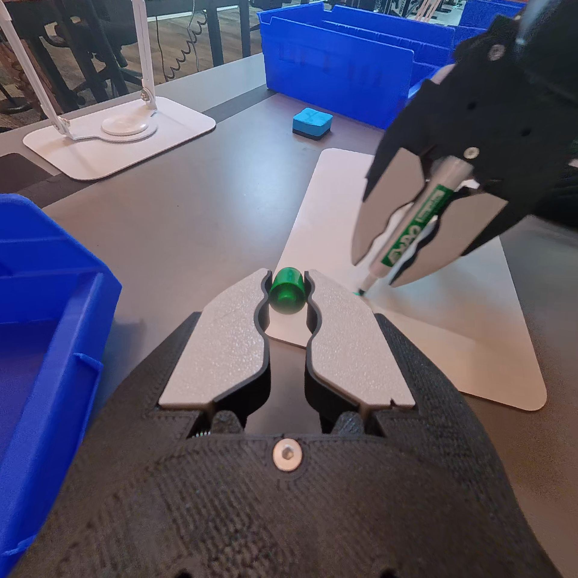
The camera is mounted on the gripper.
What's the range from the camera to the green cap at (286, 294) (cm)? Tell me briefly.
Estimated at 11.3 cm.

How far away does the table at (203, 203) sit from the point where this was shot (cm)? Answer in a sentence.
Its depth is about 28.5 cm.

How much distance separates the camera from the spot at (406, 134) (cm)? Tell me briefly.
14.9 cm from the camera.

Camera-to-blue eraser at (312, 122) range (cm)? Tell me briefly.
Somewhere near 37.5 cm.

